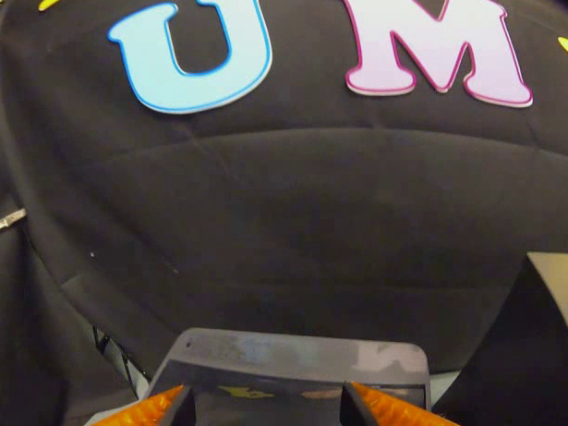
### Along the viewing direction, how far away is pixel (167, 405)?
10.3 centimeters from the camera.

### Does the camera see pixel (175, 94) at a greater distance than pixel (75, 346)? Yes or no?
No.

### Say the depth of pixel (188, 303).
Its depth is about 74.6 centimeters.

